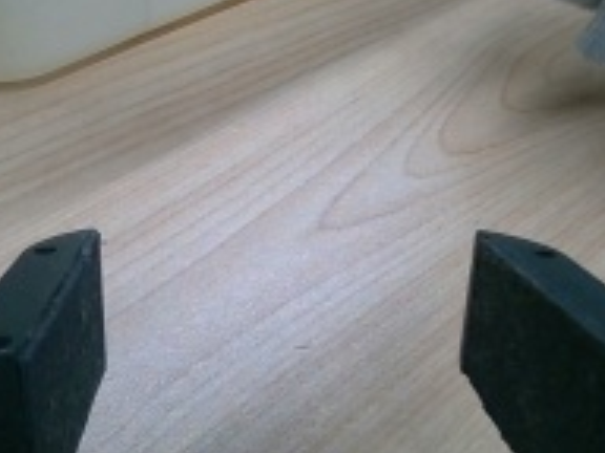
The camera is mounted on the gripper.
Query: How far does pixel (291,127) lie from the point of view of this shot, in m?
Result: approximately 0.19 meters
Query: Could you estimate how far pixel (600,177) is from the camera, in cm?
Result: approximately 19 centimeters
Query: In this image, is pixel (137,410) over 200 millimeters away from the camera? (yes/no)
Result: no
